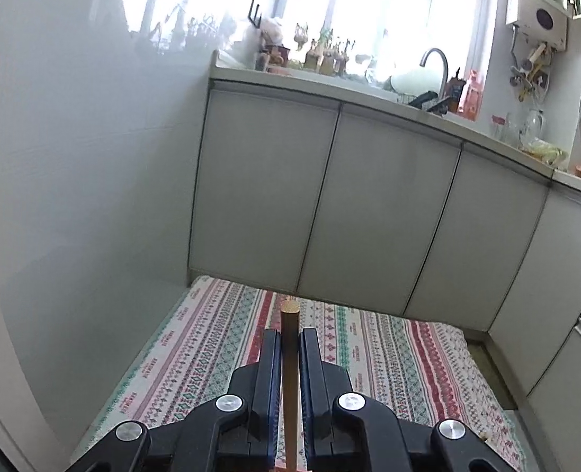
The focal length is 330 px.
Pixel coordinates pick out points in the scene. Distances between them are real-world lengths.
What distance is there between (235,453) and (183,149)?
901 millimetres

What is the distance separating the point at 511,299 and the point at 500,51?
1.219m

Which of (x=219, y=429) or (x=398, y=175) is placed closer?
(x=219, y=429)

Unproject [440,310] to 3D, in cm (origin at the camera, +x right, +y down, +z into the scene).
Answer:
(57.1, 27.7, 111.7)

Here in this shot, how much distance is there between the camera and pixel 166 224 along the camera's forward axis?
0.874 m

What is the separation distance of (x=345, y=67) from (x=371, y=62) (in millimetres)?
136

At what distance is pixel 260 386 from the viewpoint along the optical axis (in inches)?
3.32

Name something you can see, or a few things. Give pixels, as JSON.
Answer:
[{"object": "chopstick", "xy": [289, 386]}]

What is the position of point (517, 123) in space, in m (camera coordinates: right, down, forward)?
(1.115, -0.576, 1.250)

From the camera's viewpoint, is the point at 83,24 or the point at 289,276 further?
the point at 289,276

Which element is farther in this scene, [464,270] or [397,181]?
[464,270]

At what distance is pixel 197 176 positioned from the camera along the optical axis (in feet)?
3.363

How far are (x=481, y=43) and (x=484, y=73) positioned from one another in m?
0.205

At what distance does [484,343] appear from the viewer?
113.9 cm

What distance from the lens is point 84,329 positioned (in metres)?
0.532

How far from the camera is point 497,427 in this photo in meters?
0.388

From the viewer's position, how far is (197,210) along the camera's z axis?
3.508 feet

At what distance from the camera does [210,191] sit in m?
1.042
